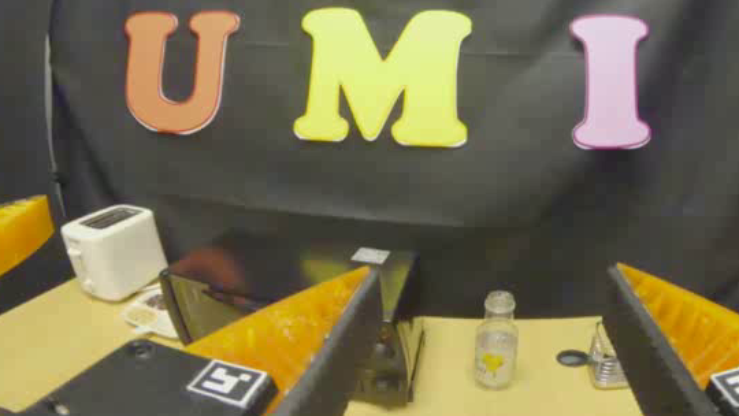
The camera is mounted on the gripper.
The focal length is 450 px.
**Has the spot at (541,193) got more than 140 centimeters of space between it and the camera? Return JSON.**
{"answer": false}

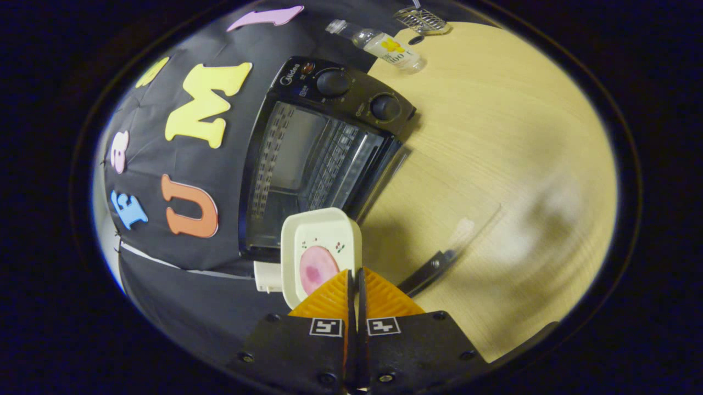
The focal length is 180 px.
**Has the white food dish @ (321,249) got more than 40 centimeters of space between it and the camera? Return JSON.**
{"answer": false}

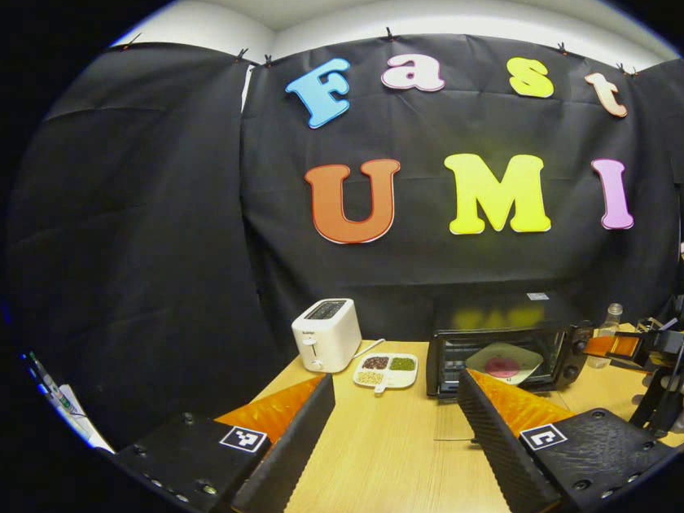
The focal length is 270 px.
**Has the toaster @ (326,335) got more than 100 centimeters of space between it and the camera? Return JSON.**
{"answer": false}

